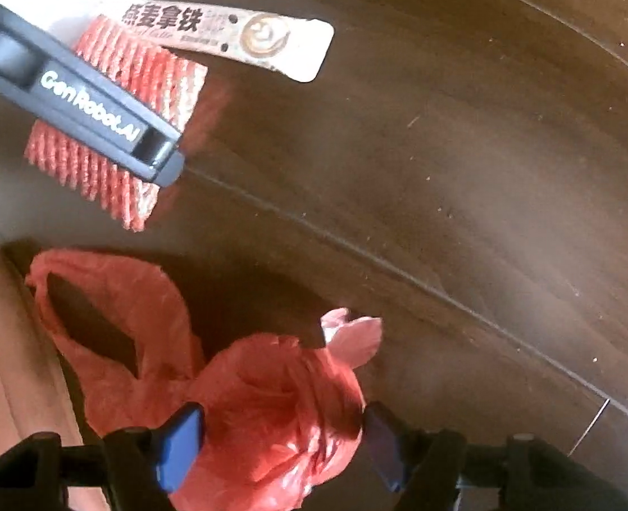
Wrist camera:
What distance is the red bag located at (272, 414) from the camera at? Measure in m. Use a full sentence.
From the lens, the red bag located at (272, 414) is about 0.126 m away.
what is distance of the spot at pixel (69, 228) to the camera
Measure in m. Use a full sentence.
The scene depth at the spot at pixel (69, 228) is 0.202 m.
